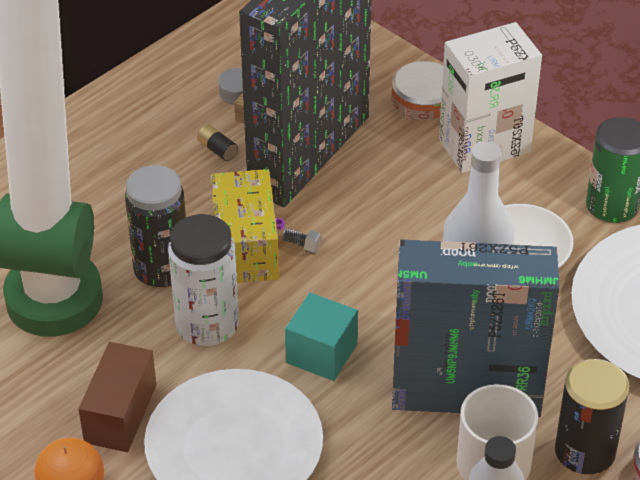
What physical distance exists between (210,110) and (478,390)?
62.6 centimetres

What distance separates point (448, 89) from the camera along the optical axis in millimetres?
2133

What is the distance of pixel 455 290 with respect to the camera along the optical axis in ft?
5.786

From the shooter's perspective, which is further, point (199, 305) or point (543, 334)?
point (199, 305)

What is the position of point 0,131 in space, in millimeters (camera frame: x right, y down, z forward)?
(-597, -203, 3225)

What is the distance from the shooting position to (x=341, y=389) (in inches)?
76.10

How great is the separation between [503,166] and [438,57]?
1.300 m

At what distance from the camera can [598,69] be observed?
3425 millimetres

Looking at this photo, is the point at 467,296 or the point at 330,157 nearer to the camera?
the point at 467,296

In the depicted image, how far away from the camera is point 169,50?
2.341 m

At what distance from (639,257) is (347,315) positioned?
38.0 centimetres

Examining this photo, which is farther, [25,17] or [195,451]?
[195,451]

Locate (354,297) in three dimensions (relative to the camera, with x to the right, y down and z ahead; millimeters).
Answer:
(41, 68, 2029)

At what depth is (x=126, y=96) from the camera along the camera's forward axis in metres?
2.276

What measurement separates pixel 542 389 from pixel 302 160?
1.464 feet

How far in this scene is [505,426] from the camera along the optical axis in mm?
1872

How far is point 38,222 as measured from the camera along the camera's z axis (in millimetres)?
1893
